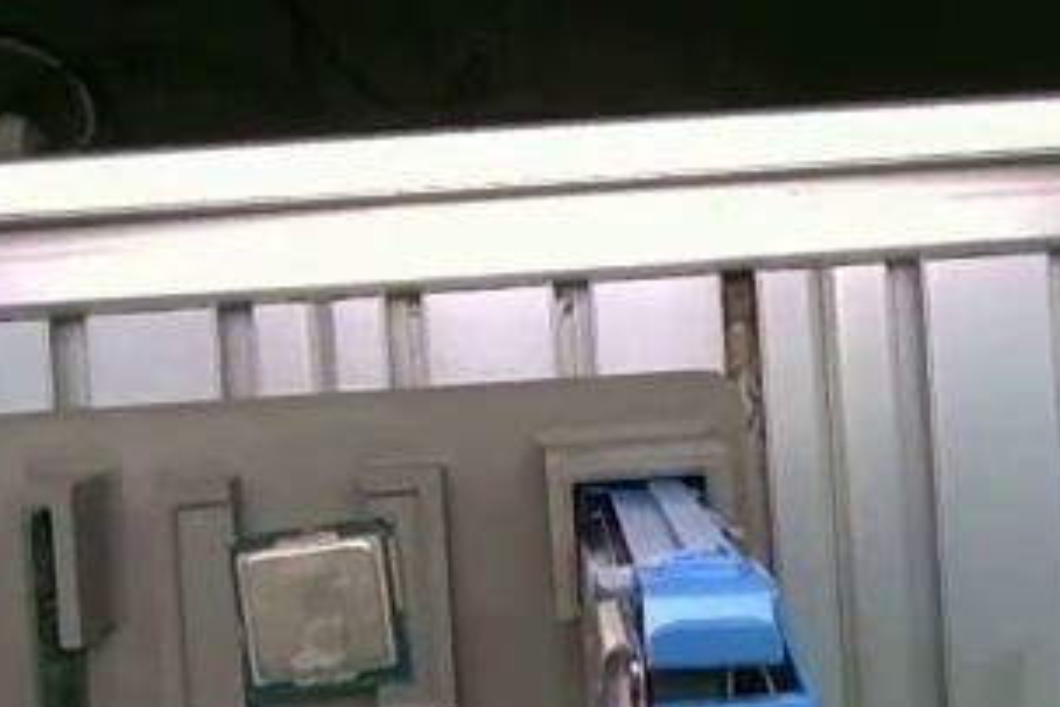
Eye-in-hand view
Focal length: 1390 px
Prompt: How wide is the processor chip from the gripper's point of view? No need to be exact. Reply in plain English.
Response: Somewhere near 0.03 m.

